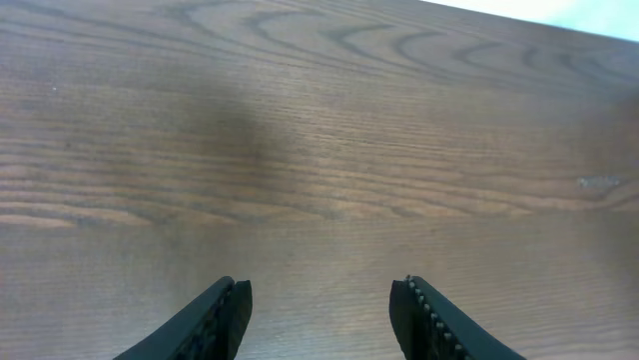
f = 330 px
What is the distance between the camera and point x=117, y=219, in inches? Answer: 11.1 inches
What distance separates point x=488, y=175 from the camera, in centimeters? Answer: 41.9 centimeters
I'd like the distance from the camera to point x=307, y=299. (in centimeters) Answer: 30.3 centimeters
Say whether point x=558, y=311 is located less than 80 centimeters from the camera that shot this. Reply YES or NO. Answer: YES
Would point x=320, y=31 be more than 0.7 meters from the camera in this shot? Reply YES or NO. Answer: NO
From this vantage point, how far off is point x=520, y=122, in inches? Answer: 18.6 inches
